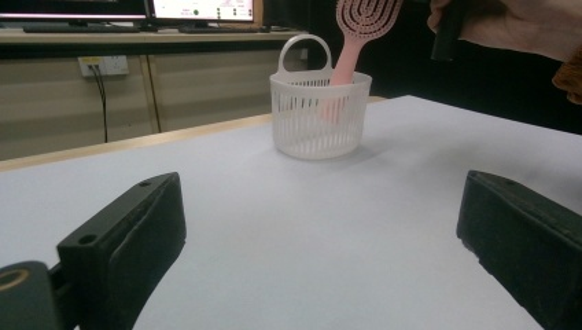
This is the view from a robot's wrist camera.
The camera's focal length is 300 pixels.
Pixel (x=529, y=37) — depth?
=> 27.4 centimetres, roughly.
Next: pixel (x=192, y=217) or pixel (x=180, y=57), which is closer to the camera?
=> Looks like pixel (x=192, y=217).
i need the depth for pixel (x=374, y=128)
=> I'd estimate 48.6 centimetres.
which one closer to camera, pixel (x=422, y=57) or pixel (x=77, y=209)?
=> The nearer one is pixel (x=77, y=209).
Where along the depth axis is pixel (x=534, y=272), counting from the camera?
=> Roughly 6.7 centimetres from the viewpoint.
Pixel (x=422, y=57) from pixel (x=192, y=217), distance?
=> Somewhere around 111.4 centimetres.
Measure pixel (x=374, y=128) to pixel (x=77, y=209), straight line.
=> ~40.7 centimetres
